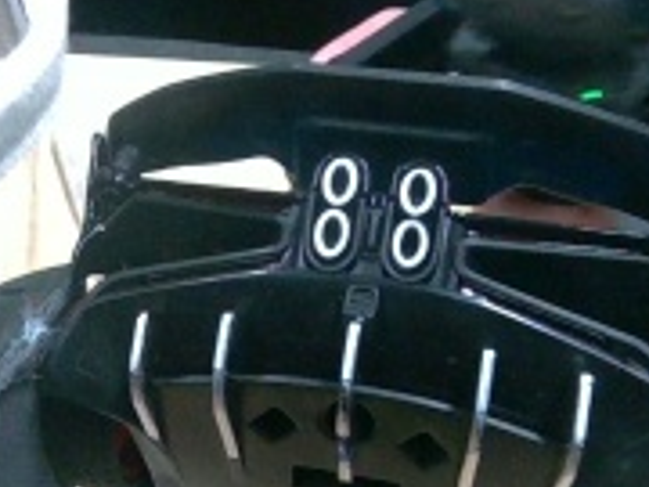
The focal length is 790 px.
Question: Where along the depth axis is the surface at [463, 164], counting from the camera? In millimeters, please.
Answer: 78 mm

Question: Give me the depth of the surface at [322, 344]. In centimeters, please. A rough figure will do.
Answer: 7 cm

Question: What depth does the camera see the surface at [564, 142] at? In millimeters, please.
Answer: 77 mm

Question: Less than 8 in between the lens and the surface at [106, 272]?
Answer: yes

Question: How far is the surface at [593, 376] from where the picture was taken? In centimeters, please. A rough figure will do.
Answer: 7 cm

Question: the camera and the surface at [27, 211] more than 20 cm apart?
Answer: yes

